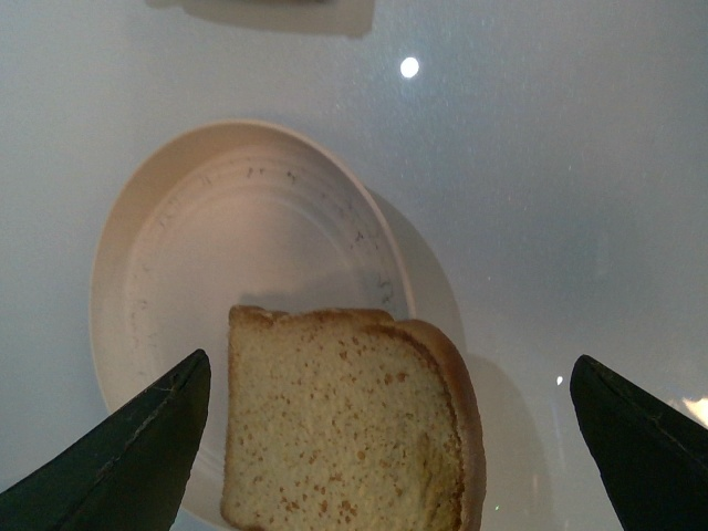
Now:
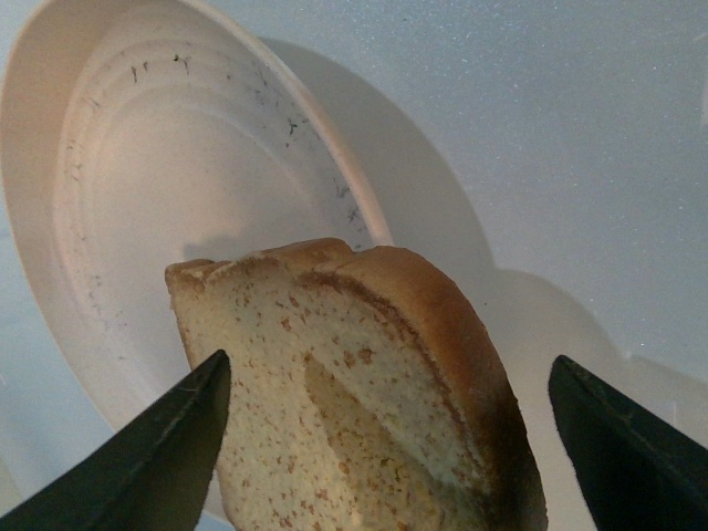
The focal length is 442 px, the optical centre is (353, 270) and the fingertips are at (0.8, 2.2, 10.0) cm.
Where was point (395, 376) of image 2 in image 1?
[418, 389]
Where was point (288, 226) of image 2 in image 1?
[334, 296]
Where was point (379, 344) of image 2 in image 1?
[413, 370]
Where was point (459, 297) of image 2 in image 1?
[458, 354]
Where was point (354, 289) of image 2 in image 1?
[405, 337]
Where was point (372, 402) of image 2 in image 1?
[398, 406]
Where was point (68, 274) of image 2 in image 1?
[122, 294]
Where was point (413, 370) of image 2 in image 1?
[431, 385]
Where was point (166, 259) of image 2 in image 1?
[220, 299]
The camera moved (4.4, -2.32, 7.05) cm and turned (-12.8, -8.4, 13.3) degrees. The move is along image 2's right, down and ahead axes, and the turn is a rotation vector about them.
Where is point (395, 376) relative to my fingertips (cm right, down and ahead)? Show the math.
Same point in image 1: (418, 389)
Lens distortion: small
Corrected for the turn = (418, 389) rotated by (12.8, 8.4, -13.3) degrees = (498, 265)
Parallax in y = 265 - 376 = -111 px
Pixels from centre = 265 - 270 = -5 px
Depth = (focal length × move down - pixels from centre × move ahead) / parallax = (442 × (-2.32) - (-5) × 7.05) / (-111) = (-1025.44 - (-35.25)) / (-111) = -990.19 / (-111) = 8.9 cm
Right of the camera = (x - centre x) × depth / focal length = (395 - 353) × 8.9 / 442 = 0.8 cm
Down from the camera = (y - centre y) × depth / focal length = (376 - 270) × 8.9 / 442 = 2.1 cm
Offset = (right, down, depth) - fingertips = (0.8, 2.1, 8.9) - (0.8, 2.2, 10.0) = (0.0, -0.1, -1.1) cm
Between the fingers? yes
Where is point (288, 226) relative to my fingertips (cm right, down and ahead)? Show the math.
Same point in image 1: (334, 296)
Lens distortion: small
Corrected for the turn = (334, 296) rotated by (12.8, 8.4, -13.3) degrees = (394, 193)
Parallax in x = 394 - 288 = 106 px
Pixels from centre = 394 - 353 = 41 px
Depth = (focal length × move right - pixels from centre × move ahead) / parallax = (442 × 4.4 - 41 × 7.05) / 106 = (1944.8 - 289.05) / 106 = 1655.75 / 106 = 15.6 cm
Right of the camera = (x - centre x) × depth / focal length = (288 - 353) × 15.6 / 442 = -2.3 cm
Down from the camera = (y - centre y) × depth / focal length = (226 - 270) × 15.6 / 442 = -1.6 cm
Offset = (right, down, depth) - fingertips = (-2.3, -1.6, 15.6) - (0.8, 2.2, 10.0) = (-3.1, -3.8, 5.6) cm
Between the fingers? no
